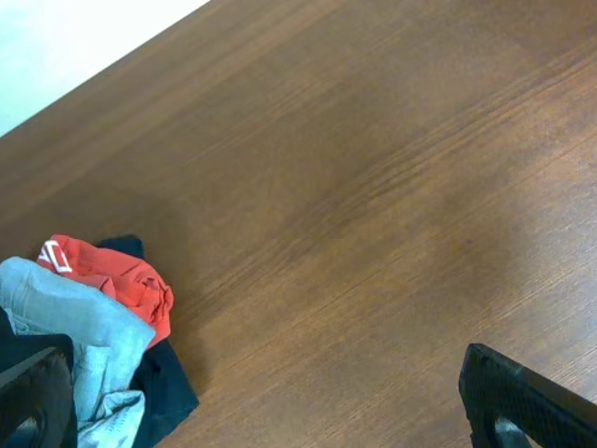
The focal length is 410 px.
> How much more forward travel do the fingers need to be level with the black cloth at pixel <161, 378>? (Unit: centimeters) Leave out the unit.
21.5
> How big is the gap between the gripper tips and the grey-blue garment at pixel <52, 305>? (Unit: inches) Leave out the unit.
12.8
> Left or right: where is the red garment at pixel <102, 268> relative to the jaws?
left
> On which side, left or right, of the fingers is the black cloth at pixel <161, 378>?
left
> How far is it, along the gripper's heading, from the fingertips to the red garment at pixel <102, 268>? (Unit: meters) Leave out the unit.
0.300
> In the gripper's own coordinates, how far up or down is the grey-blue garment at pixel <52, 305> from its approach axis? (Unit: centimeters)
14.9 down
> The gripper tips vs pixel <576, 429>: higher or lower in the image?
higher
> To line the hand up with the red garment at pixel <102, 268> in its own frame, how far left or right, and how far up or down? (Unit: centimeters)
18.0 left, then 16.2 down
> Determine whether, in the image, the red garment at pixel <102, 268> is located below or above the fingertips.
above
